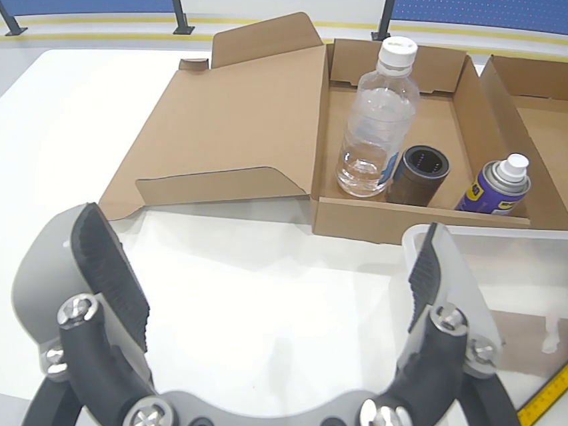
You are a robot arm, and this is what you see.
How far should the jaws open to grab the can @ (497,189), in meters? 0.045 meters
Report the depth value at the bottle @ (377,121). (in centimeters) 30.5 centimeters, roughly.
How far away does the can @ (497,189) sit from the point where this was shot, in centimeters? Estimated at 28.8 centimeters.
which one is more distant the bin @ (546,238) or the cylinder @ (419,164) The cylinder lies farther out.
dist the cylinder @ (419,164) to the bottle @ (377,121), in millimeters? Somewhere around 93 millimeters.
